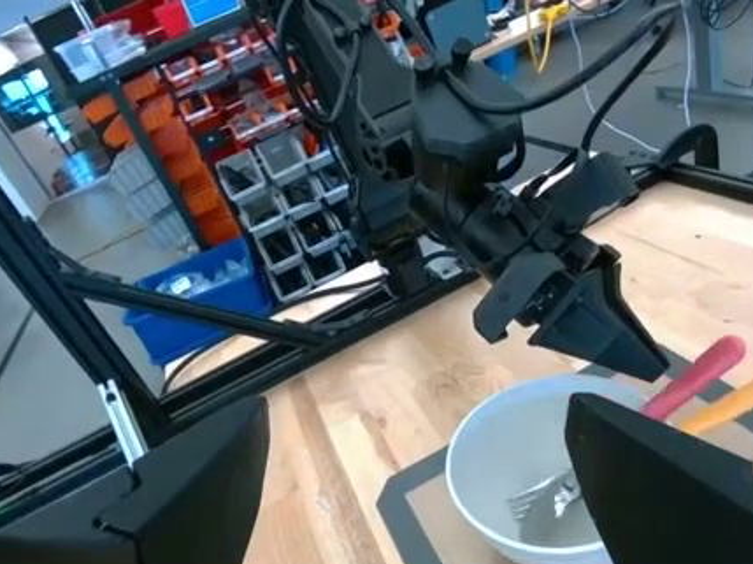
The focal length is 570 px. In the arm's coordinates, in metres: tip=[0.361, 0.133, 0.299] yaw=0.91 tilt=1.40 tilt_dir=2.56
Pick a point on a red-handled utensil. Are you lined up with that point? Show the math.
Red-handled utensil: at (718, 359)
Going straight down, the gripper lands: below the picture
Offset right in the picture ≈ 0.134 m
Offset up in the picture ≈ 0.193 m
Picture right, in the arm's axes = (cos(yaw), sin(yaw)) = (cos(0.91), sin(0.91)) = (0.614, 0.790)
Picture up, in the arm's axes = (-sin(yaw), cos(yaw)) = (-0.790, 0.614)
Move = offset right × picture right + offset up × picture up = 0.134 × (0.614, 0.790) + 0.193 × (-0.790, 0.614) = (-0.070, 0.224) m
Target = tip + move = (0.361, 0.133) + (-0.070, 0.224) = (0.291, 0.357) m
Length of the move = √((-0.070)² + 0.224²) = 0.235 m
Lined up (within 0.02 m)? 0.235 ≥ 0.02, so no
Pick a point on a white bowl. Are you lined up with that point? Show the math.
White bowl: at (508, 450)
Going straight down, the gripper lands: below the picture
Offset right in the picture ≈ -0.006 m
Offset up in the picture ≈ 0.236 m
Picture right, in the arm's axes = (cos(yaw), sin(yaw)) = (cos(0.91), sin(0.91)) = (0.614, 0.790)
Picture up, in the arm's axes = (-sin(yaw), cos(yaw)) = (-0.790, 0.614)
Move = offset right × picture right + offset up × picture up = -0.006 × (0.614, 0.790) + 0.236 × (-0.790, 0.614) = (-0.190, 0.140) m
Target = tip + move = (0.361, 0.133) + (-0.190, 0.140) = (0.171, 0.273) m
Length of the move = √((-0.190)² + 0.140²) = 0.236 m
Lined up (within 0.02 m)? 0.236 ≥ 0.02, so no
